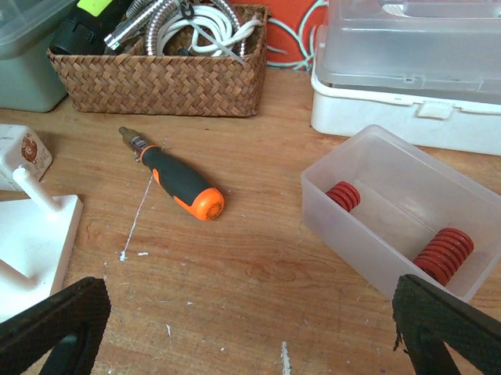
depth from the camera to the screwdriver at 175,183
roughly 11.9 inches
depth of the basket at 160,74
roughly 14.4 inches
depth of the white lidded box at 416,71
roughly 12.1 inches
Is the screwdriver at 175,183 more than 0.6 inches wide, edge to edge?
yes
